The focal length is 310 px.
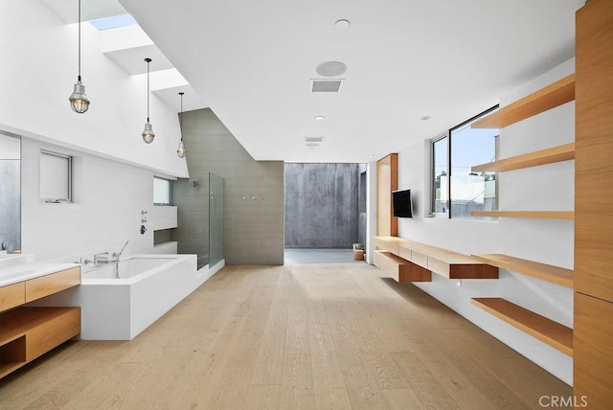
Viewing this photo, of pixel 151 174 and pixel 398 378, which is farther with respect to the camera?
pixel 151 174

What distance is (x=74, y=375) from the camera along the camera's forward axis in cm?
234

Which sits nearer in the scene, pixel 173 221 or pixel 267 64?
pixel 267 64

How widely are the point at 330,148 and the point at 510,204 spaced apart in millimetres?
3246

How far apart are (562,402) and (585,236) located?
1.25m

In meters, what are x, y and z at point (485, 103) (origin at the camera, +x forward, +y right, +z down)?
(3.18, 1.84, -1.04)

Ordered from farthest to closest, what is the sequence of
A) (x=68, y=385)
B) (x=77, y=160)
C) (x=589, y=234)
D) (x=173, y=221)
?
(x=173, y=221)
(x=77, y=160)
(x=68, y=385)
(x=589, y=234)

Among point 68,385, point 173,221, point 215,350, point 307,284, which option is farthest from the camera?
point 173,221

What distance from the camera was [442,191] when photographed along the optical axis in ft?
14.5

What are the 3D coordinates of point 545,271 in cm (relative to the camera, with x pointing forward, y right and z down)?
(215, 167, 46)

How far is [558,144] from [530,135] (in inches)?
13.0

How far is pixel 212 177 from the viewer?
6.09 meters

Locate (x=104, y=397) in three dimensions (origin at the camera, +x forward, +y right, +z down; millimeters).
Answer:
(2078, -1359, 1294)

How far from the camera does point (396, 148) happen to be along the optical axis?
545 cm

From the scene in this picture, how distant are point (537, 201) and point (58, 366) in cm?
408

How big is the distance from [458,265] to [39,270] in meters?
3.73

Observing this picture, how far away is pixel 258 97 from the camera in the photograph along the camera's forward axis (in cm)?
302

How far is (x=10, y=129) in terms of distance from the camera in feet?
8.96

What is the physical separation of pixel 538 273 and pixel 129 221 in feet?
16.9

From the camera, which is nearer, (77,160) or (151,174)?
(77,160)

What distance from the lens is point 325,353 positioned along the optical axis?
269cm

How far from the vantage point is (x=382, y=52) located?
2.16 m

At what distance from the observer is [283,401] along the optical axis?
2.03 meters
